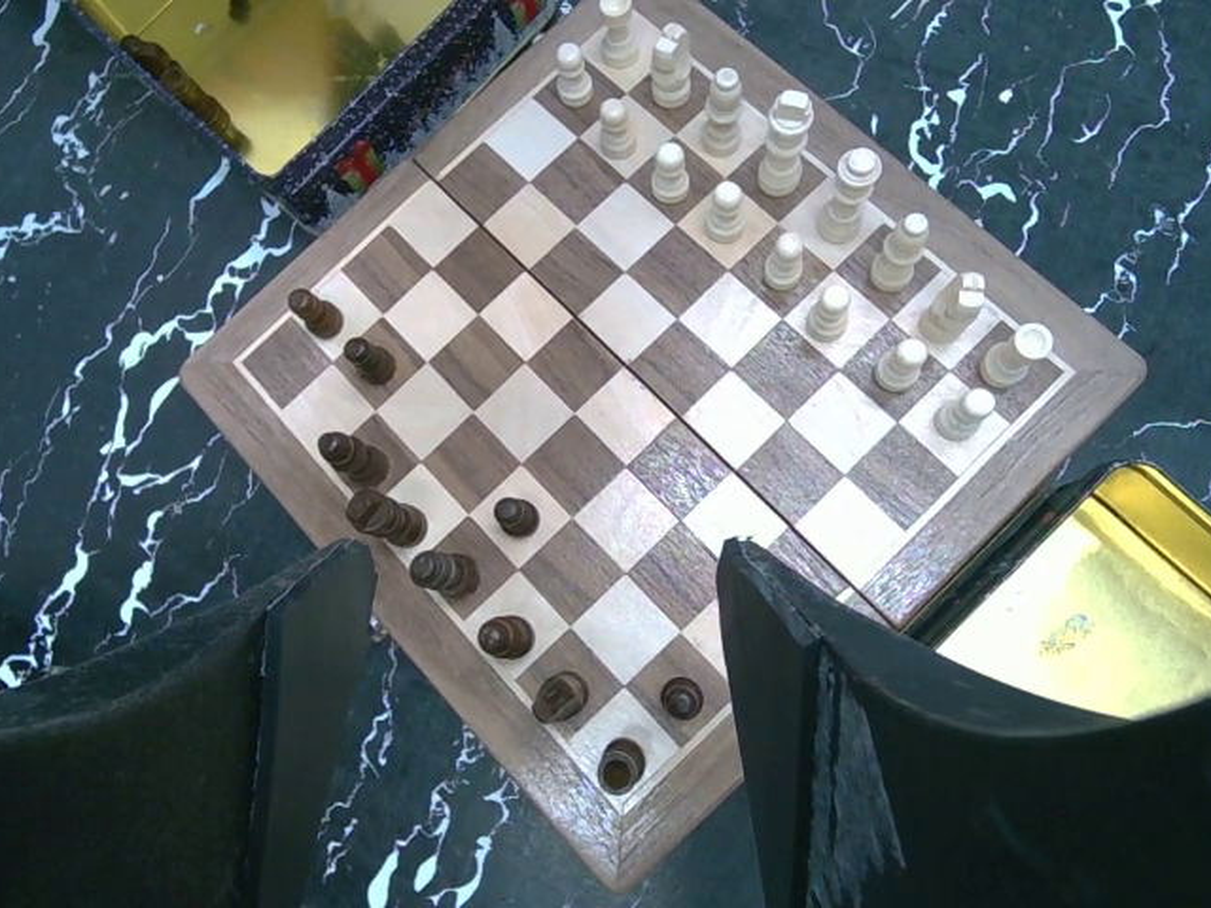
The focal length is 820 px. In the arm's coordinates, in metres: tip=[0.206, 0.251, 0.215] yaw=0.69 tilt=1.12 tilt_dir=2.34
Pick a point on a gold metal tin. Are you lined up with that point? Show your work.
Gold metal tin: at (288, 65)
Where the gripper would land, going straight down: (630, 614)
Gap right in the picture ≈ -0.166 m
Gap up in the picture ≈ 0.277 m
Picture right, in the arm's axes = (cos(yaw), sin(yaw)) = (cos(0.69), sin(0.69)) = (0.771, 0.637)
Picture up, in the arm's axes = (-sin(yaw), cos(yaw)) = (-0.637, 0.771)
Move = gap right × picture right + gap up × picture up = -0.166 × (0.771, 0.637) + 0.277 × (-0.637, 0.771) = (-0.304, 0.108) m
New position = tip + move = (0.206, 0.251) + (-0.304, 0.108) = (-0.098, 0.359) m
Distance to move = √((-0.304)² + 0.108²) = 0.323 m
Lined up (within 0.02 m)? 0.323 ≥ 0.02, so no
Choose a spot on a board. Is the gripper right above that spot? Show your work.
Board: at (617, 388)
Where the gripper would land, going straight down: (630, 614)
Gap right in the picture ≈ -0.003 m
Gap up in the picture ≈ 0.091 m
Picture right, in the arm's axes = (cos(yaw), sin(yaw)) = (cos(0.69), sin(0.69)) = (0.771, 0.637)
Picture up, in the arm's axes = (-sin(yaw), cos(yaw)) = (-0.637, 0.771)
Move = gap right × picture right + gap up × picture up = -0.003 × (0.771, 0.637) + 0.091 × (-0.637, 0.771) = (-0.060, 0.068) m
New position = tip + move = (0.206, 0.251) + (-0.060, 0.068) = (0.146, 0.319) m
Distance to move = √((-0.060)² + 0.068²) = 0.091 m
Lined up (within 0.02 m)? 0.091 ≥ 0.02, so no
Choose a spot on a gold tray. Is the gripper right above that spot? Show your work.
Gold tray: at (1140, 613)
Where the gripper would land, going straight down: (630, 614)
Gap right in the picture ≈ 0.195 m
Gap up in the picture ≈ -0.003 m
Picture right, in the arm's axes = (cos(yaw), sin(yaw)) = (cos(0.69), sin(0.69)) = (0.771, 0.637)
Picture up, in the arm's axes = (-sin(yaw), cos(yaw)) = (-0.637, 0.771)
Move = gap right × picture right + gap up × picture up = 0.195 × (0.771, 0.637) + (-0.003) × (-0.637, 0.771) = (0.152, 0.122) m
New position = tip + move = (0.206, 0.251) + (0.152, 0.122) = (0.358, 0.373) m
Distance to move = √(0.152² + 0.122²) = 0.195 m
Lined up (within 0.02 m)? 0.195 ≥ 0.02, so no
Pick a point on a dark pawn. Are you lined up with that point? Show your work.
Dark pawn: at (354, 458)
Where the gripper would land, going straight down: (630, 614)
Gap right in the picture ≈ -0.102 m
Gap up in the picture ≈ 0.059 m
Picture right, in the arm's axes = (cos(yaw), sin(yaw)) = (cos(0.69), sin(0.69)) = (0.771, 0.637)
Picture up, in the arm's axes = (-sin(yaw), cos(yaw)) = (-0.637, 0.771)
Move = gap right × picture right + gap up × picture up = -0.102 × (0.771, 0.637) + 0.059 × (-0.637, 0.771) = (-0.116, -0.019) m
New position = tip + move = (0.206, 0.251) + (-0.116, -0.019) = (0.090, 0.232) m
Distance to move = √((-0.116)² + (-0.019)²) = 0.118 m
Lined up (within 0.02 m)? 0.118 ≥ 0.02, so no
